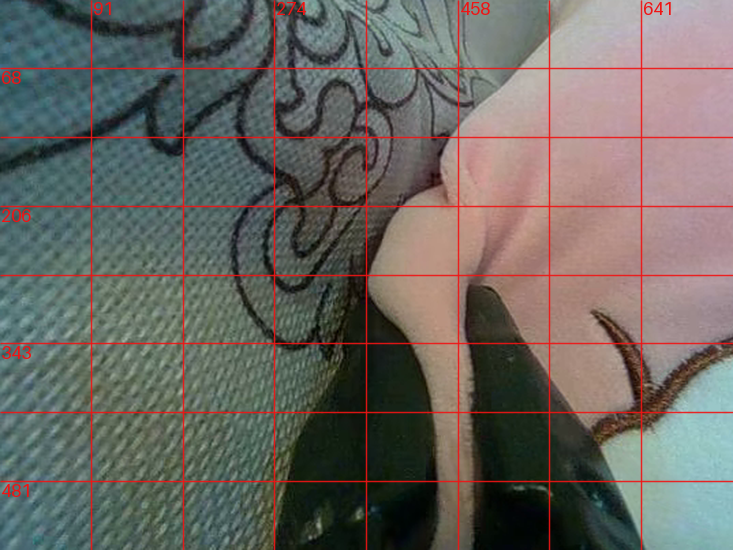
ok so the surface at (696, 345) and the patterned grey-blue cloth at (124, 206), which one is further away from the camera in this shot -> Between the surface at (696, 345) and the patterned grey-blue cloth at (124, 206), the greater distance from the camera belongs to the surface at (696, 345).
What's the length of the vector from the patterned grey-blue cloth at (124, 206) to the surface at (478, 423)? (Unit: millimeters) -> The direct distance between the patterned grey-blue cloth at (124, 206) and the surface at (478, 423) works out to 46 millimetres.
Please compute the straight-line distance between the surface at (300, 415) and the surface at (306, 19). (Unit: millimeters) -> Between the surface at (300, 415) and the surface at (306, 19), the distance is 54 millimetres.
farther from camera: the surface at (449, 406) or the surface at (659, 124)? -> Between the surface at (659, 124) and the surface at (449, 406), the one that lies farther from the camera is the surface at (659, 124).
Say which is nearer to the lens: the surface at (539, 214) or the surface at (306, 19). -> Of the surface at (539, 214) and the surface at (306, 19), the shallower in depth is the surface at (306, 19).
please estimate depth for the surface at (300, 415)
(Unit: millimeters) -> The depth of the surface at (300, 415) is 79 millimetres.
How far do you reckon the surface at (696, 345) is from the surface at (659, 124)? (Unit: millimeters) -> The distance of the surface at (696, 345) from the surface at (659, 124) is about 39 millimetres.
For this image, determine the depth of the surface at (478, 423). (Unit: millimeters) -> From the look of it, the surface at (478, 423) is 63 millimetres from the camera.
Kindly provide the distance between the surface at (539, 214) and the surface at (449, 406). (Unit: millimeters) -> The direct distance between the surface at (539, 214) and the surface at (449, 406) works out to 43 millimetres.
